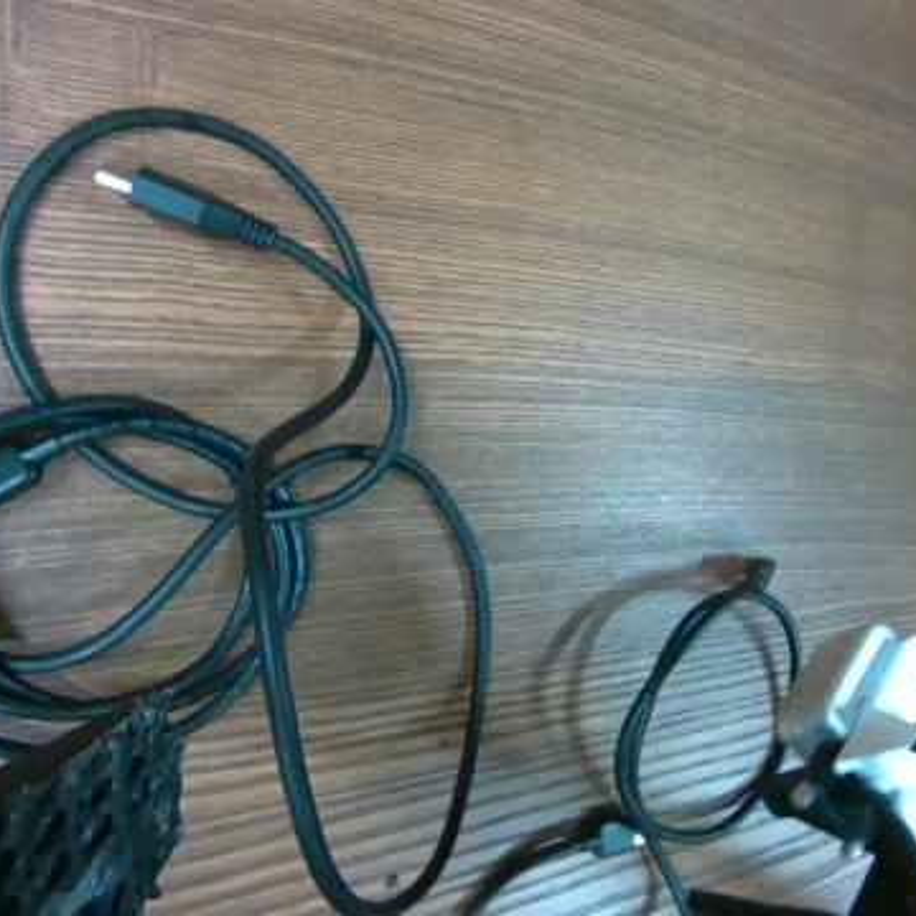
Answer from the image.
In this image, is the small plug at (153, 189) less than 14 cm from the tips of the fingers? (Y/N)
N.
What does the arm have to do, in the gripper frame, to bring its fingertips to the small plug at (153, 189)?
12.9 cm to the left; 3.7 cm up; 18.7 cm forward.
